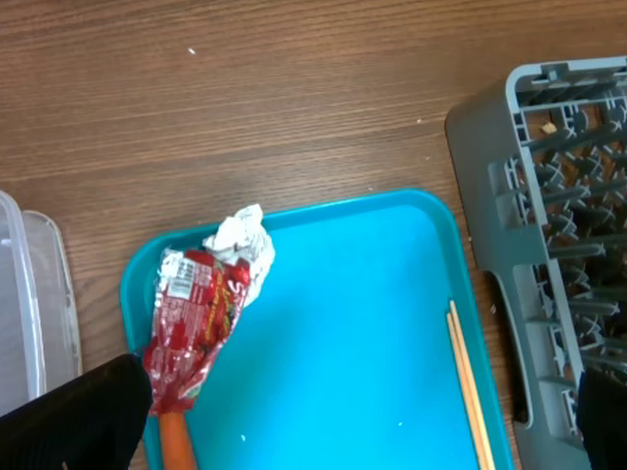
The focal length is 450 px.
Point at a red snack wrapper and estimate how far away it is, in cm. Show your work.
Location: (204, 286)
Opposite edges: (179, 411), (208, 255)
Size in pixels = sqrt((208 - 179)^2 + (411 - 255)^2) = 159 px
Real size ≈ 12.3 cm
Depth = focal length * real size / size in pixels = 450 * 12.3 / 159 = 34.8 cm
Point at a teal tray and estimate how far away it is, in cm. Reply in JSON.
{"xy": [330, 395], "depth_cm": 40.5}
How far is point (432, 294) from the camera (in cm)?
44.5
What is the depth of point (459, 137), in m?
0.459
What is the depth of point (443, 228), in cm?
45.0
